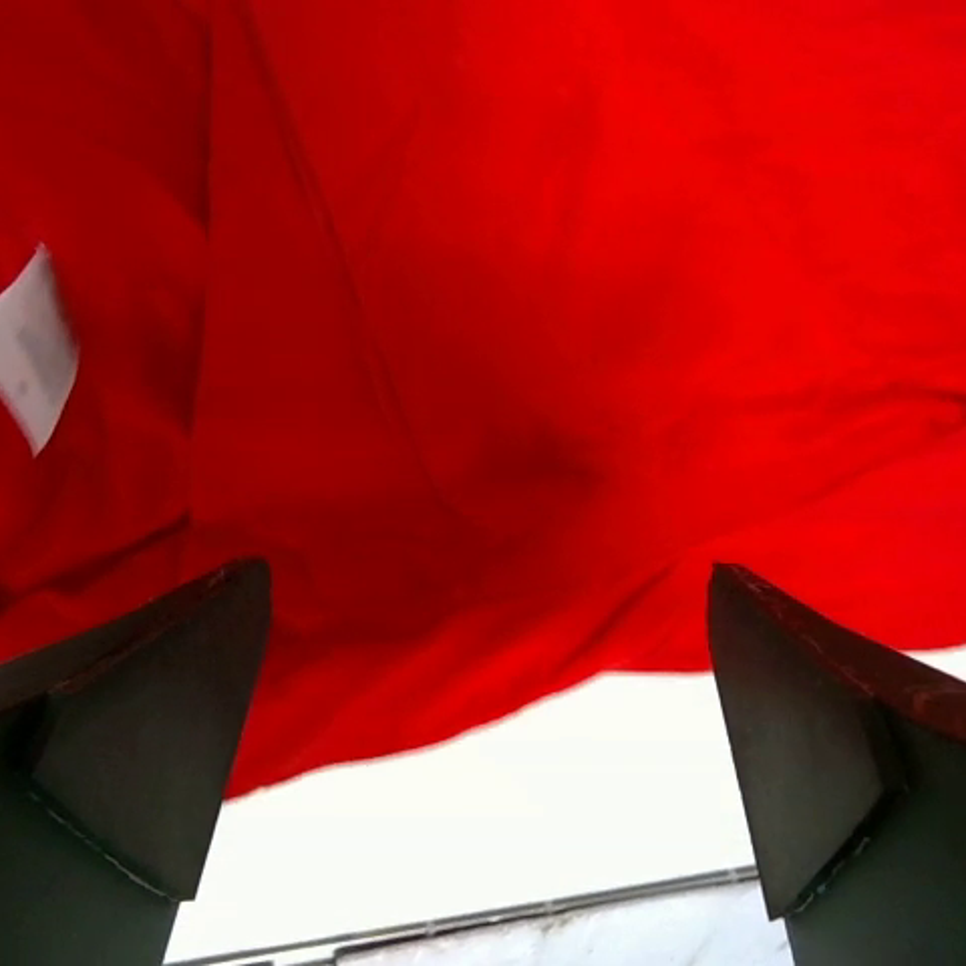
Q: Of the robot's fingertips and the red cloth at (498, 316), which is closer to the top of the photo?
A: The red cloth at (498, 316) is closer to the top edge than the robot's fingertips.
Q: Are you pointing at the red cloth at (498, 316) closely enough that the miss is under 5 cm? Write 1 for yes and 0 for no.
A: 1
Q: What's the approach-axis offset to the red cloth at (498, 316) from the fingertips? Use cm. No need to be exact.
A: Roughly 5 cm ahead of the tips.
